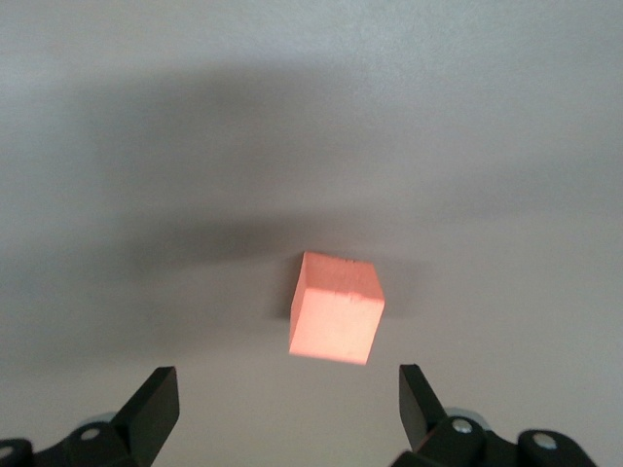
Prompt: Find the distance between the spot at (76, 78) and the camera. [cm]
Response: Around 26.3 cm

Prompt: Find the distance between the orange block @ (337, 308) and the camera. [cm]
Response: Around 27.8 cm

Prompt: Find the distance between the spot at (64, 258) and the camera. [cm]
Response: Around 32.1 cm

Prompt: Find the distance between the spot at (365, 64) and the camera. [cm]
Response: Around 26.4 cm

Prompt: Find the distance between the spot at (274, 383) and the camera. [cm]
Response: Around 38.7 cm

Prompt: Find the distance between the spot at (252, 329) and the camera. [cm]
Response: Around 35.7 cm

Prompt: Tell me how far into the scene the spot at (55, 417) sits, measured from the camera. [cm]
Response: Around 39.8 cm

